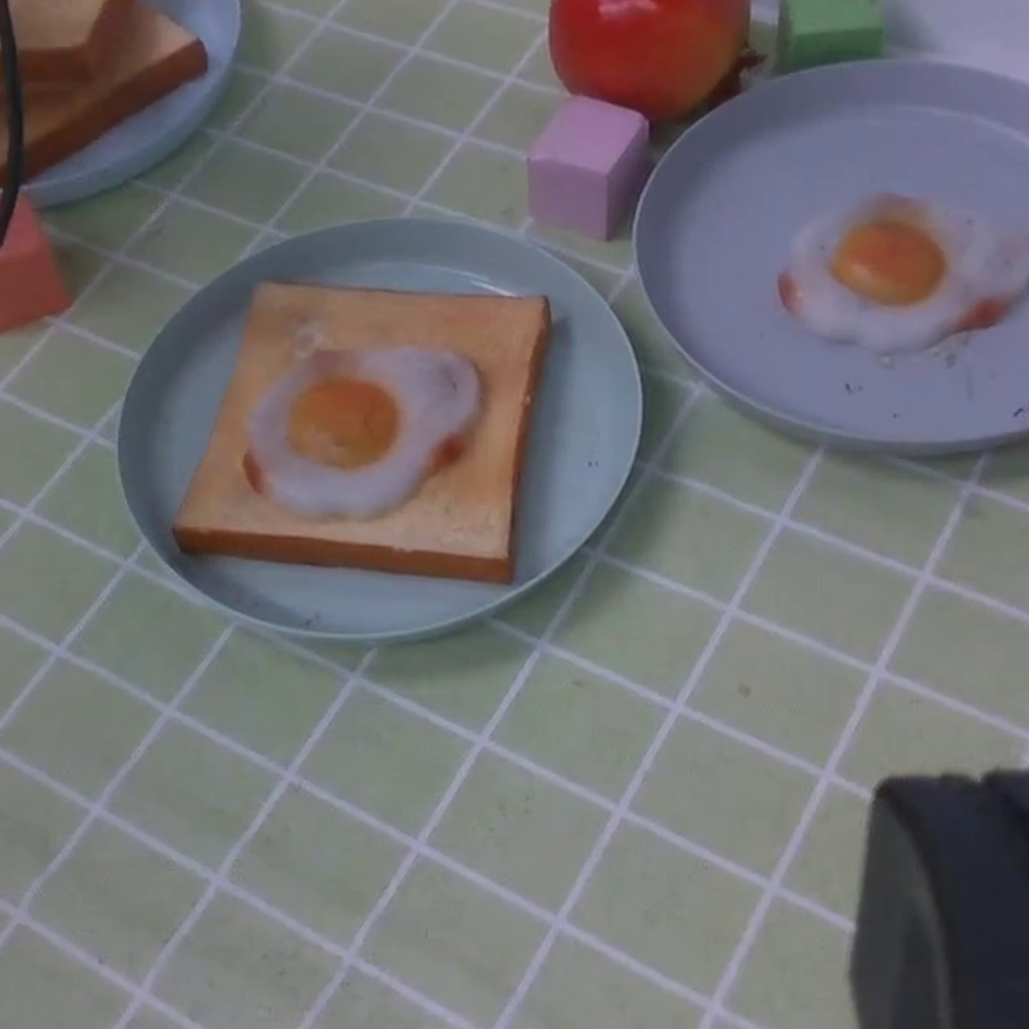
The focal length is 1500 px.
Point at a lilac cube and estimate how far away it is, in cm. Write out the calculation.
Location: (584, 155)
Edges: (567, 228), (605, 103)
Size in the image = sqrt((605 - 567)^2 + (228 - 103)^2) = 131 px
Actual size: about 4.9 cm
Distance from the camera = focal length * actual size / size in the image = 1500 * 4.9 / 131 = 56.1 cm
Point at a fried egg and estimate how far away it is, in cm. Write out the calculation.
Location: (903, 276)
Edges: (792, 245), (1012, 306)
Size in the image = sqrt((1012 - 792)^2 + (306 - 245)^2) = 228 px
Actual size: about 7.9 cm
Distance from the camera = focal length * actual size / size in the image = 1500 * 7.9 / 228 = 52.0 cm
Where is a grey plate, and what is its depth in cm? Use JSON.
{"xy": [940, 130], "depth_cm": 58.8}
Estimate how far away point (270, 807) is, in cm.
47.3
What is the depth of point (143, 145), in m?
0.63
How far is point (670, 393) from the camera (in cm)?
54.3
